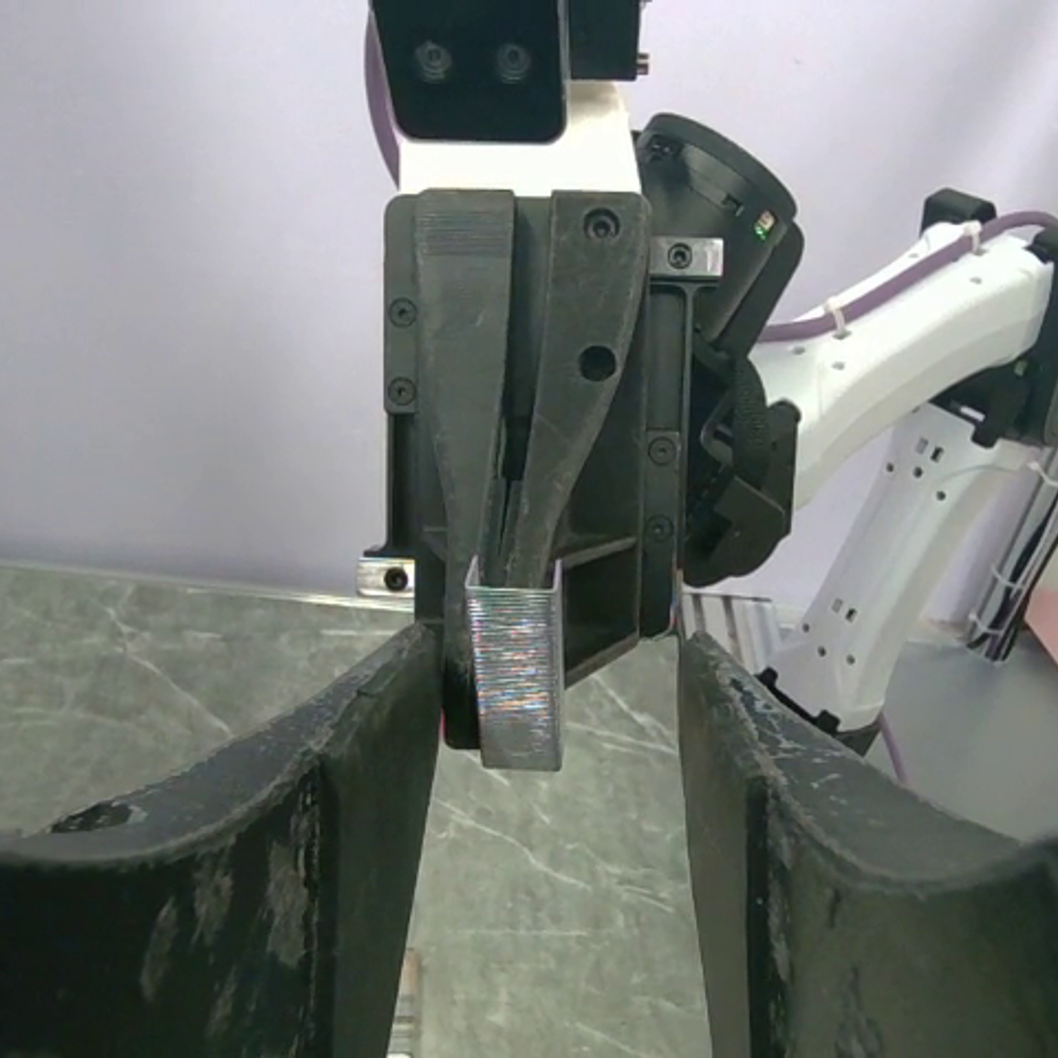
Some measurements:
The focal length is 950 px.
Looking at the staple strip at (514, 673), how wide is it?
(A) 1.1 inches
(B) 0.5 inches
(B)
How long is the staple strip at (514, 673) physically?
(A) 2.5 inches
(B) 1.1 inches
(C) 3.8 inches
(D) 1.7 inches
(B)
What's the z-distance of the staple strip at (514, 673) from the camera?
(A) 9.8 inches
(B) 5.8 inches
(B)
